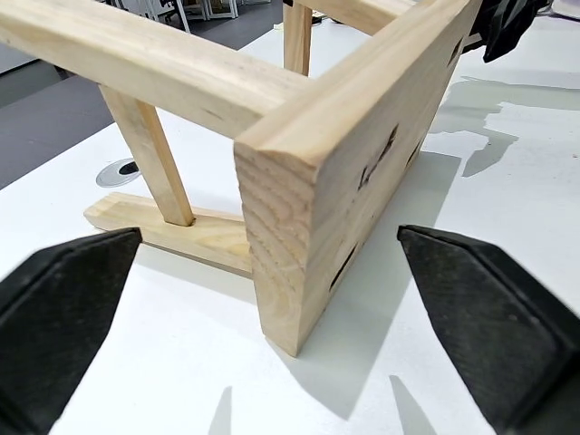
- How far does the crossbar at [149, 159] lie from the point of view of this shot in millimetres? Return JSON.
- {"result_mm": 180}
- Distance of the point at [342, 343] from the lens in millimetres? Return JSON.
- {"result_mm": 164}
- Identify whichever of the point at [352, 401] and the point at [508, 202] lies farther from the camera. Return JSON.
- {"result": "point at [508, 202]"}
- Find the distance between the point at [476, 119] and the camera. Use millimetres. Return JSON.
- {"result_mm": 335}
